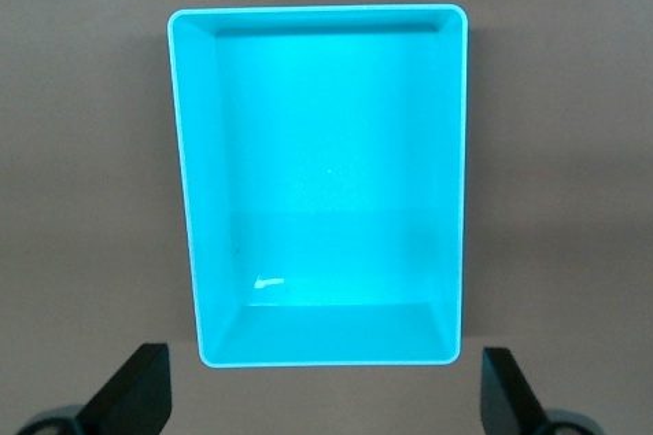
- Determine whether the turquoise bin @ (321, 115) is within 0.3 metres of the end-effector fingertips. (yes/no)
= No
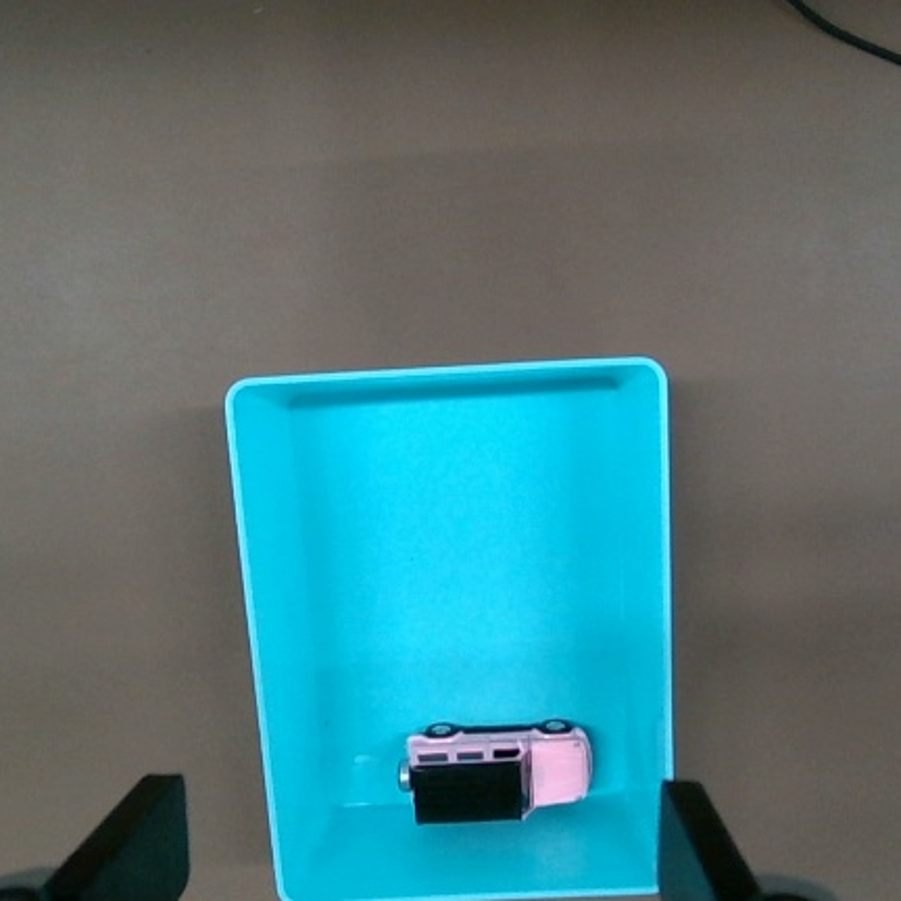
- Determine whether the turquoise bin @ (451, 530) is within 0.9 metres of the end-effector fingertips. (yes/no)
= Yes
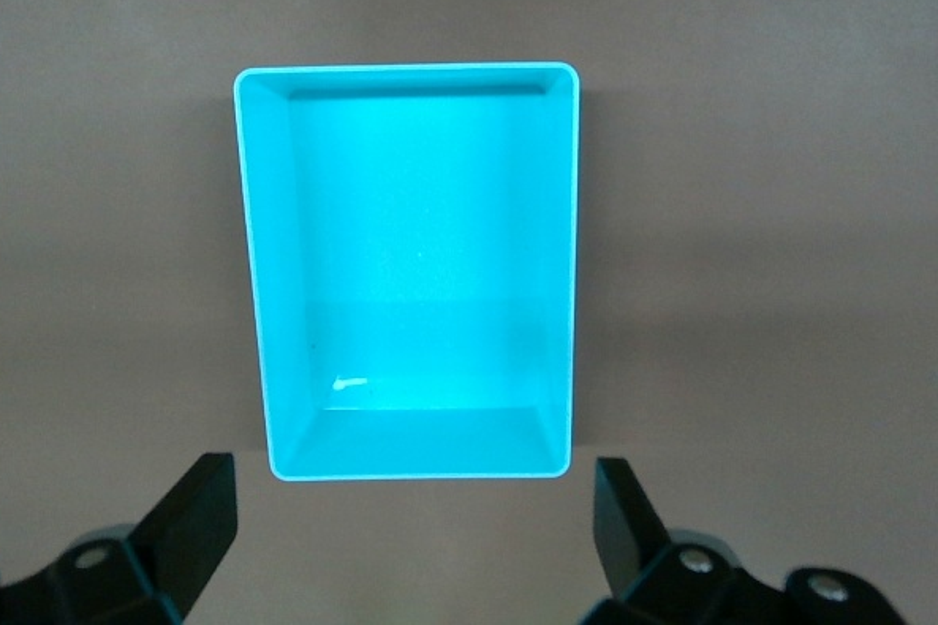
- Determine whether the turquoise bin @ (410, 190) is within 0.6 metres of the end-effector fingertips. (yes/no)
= Yes
